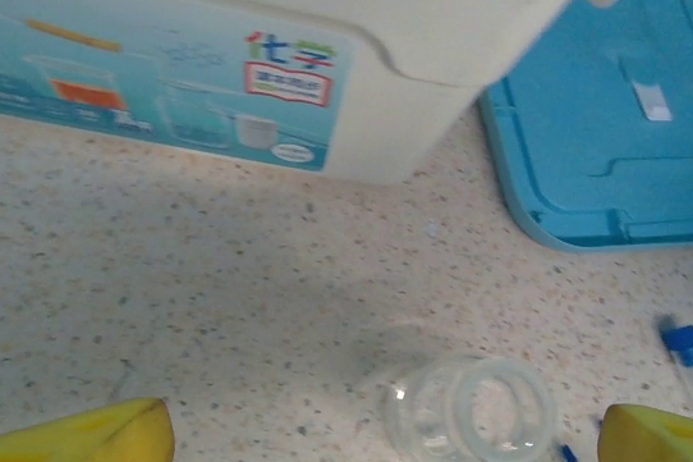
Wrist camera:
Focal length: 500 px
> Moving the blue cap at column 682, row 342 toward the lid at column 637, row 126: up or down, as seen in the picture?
Up
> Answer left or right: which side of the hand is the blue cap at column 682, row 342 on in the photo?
Right
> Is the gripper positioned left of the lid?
Yes
